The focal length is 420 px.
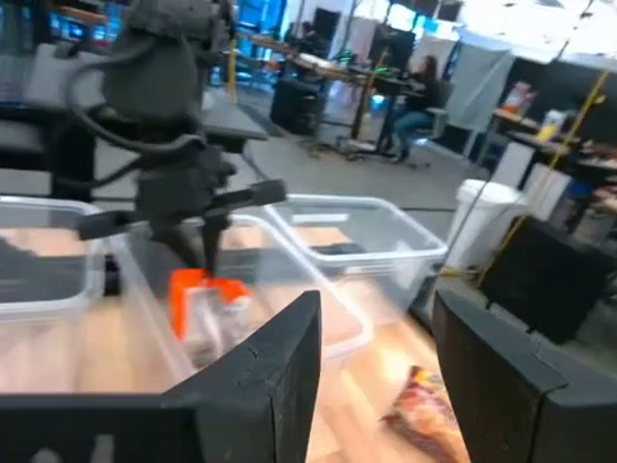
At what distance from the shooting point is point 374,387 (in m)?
0.532

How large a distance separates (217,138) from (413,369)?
0.626 m

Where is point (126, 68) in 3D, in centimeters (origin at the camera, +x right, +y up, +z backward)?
(-12.5, 11.3, -29.9)

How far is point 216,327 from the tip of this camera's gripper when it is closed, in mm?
286

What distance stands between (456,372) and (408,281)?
551mm

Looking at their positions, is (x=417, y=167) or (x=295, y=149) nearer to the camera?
(x=295, y=149)

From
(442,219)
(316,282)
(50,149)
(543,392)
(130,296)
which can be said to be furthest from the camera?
(442,219)

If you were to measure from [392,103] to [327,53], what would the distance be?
103.3 cm

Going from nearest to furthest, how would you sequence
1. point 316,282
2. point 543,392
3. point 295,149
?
point 543,392
point 316,282
point 295,149

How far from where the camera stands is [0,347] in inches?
13.34

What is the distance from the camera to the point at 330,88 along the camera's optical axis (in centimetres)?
505.6

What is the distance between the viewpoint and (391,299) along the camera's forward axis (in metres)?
0.632

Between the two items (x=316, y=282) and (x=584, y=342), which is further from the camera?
(x=584, y=342)

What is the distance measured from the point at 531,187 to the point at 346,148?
238.2 cm

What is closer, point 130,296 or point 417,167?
point 130,296

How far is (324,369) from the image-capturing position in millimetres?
363

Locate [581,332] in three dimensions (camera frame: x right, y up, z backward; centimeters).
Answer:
(165.5, -61.2, -237.6)

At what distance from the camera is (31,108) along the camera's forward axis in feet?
2.685

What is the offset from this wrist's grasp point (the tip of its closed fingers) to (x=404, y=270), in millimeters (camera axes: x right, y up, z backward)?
(120, -38, -488)

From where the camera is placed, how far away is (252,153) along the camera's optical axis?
12.997ft

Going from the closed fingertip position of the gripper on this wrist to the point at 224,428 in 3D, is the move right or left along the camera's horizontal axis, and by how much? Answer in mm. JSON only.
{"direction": "left", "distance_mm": 28}

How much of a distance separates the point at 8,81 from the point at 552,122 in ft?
9.334

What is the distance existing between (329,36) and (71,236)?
16.915 feet

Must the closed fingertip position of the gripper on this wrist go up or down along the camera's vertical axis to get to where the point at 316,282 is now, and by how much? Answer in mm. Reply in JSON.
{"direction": "down", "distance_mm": 36}

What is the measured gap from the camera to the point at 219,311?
1.226 ft

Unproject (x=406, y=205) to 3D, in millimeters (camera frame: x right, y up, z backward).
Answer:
(925, 246, -3843)

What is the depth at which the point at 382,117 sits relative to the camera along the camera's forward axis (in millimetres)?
4890
